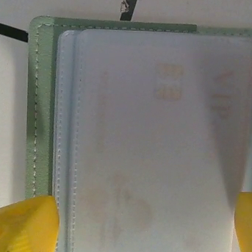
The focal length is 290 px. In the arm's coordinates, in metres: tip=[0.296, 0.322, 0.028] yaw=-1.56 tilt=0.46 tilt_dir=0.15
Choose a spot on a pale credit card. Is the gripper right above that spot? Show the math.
Pale credit card: at (154, 143)
Going straight down, the gripper lands at: (144, 210)
Error right in the picture ~ 0.004 m
Error up in the picture ~ 0.022 m
Picture right, in the arm's axes = (cos(yaw), sin(yaw)) = (cos(-1.56), sin(-1.56)) = (0.011, -1.000)
Picture up, in the arm's axes = (-sin(yaw), cos(yaw)) = (1.000, 0.011)
Move = error right * picture right + error up * picture up = 0.004 * (0.011, -1.000) + 0.022 * (1.000, 0.011) = (0.022, -0.004) m
Target = tip + move = (0.296, 0.322) + (0.022, -0.004) = (0.318, 0.318) m
Length of the move = sqrt(0.022**2 + (-0.004)**2) = 0.022 m
Lined up (within 0.02 m)? 0.022 >= 0.02, so no
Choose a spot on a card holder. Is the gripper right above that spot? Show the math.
Card holder: at (40, 107)
Going straight down, the gripper lands at: (144, 210)
Error right in the picture ~ -0.038 m
Error up in the picture ~ 0.033 m
Picture right, in the arm's axes = (cos(yaw), sin(yaw)) = (cos(-1.56), sin(-1.56)) = (0.011, -1.000)
Picture up, in the arm's axes = (-sin(yaw), cos(yaw)) = (1.000, 0.011)
Move = error right * picture right + error up * picture up = -0.038 * (0.011, -1.000) + 0.033 * (1.000, 0.011) = (0.033, 0.038) m
Target = tip + move = (0.296, 0.322) + (0.033, 0.038) = (0.329, 0.360) m
Length of the move = sqrt(0.033**2 + 0.038**2) = 0.050 m
Lined up (within 0.02 m)? 0.050 >= 0.02, so no
